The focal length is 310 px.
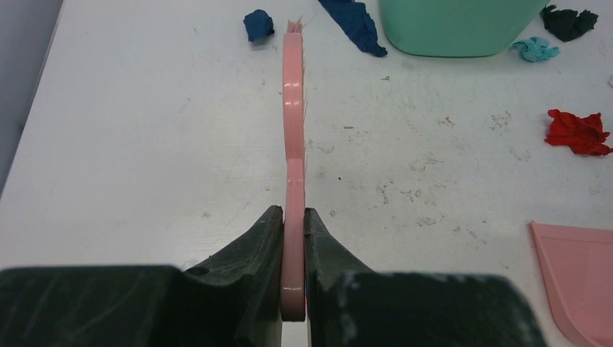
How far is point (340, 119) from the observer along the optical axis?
1.265 feet

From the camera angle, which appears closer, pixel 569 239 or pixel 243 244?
pixel 243 244

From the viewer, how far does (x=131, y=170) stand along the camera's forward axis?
14.00 inches

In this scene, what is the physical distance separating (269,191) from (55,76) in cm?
32.7

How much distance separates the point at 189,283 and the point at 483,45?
1.560 ft

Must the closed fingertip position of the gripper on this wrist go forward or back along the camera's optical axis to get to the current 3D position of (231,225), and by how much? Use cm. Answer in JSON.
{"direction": "forward", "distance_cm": 18.5}

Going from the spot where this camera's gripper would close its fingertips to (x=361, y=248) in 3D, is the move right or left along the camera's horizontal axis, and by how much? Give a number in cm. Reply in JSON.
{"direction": "right", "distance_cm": 6.4}

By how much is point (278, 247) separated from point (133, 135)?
1.097 feet

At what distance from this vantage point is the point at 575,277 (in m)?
0.321

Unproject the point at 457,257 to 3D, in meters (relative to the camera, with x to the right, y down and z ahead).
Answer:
(0.161, 0.084, 0.326)

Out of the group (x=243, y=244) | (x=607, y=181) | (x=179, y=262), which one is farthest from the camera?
(x=607, y=181)

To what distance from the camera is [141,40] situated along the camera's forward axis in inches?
16.81

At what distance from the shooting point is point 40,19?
448mm

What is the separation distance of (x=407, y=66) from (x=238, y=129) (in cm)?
23.9

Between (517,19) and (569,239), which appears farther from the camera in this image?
(517,19)

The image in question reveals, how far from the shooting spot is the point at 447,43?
0.396 m

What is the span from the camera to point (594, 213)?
34.7 cm

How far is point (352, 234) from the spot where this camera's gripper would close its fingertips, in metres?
0.197

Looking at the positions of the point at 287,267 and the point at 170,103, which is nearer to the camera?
the point at 287,267

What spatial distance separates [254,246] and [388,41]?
0.419 metres

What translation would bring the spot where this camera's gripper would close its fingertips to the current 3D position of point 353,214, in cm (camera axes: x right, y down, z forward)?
(5.9, 2.3, 19.2)

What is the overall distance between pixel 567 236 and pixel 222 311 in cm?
41.6

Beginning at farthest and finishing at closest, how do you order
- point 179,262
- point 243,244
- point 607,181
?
point 607,181 > point 179,262 > point 243,244

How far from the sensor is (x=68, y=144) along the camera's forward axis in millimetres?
367

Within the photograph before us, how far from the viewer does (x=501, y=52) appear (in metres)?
0.430

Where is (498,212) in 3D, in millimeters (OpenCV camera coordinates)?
(216, 39, 345)

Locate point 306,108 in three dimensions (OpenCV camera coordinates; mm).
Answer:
(2, -87, 391)
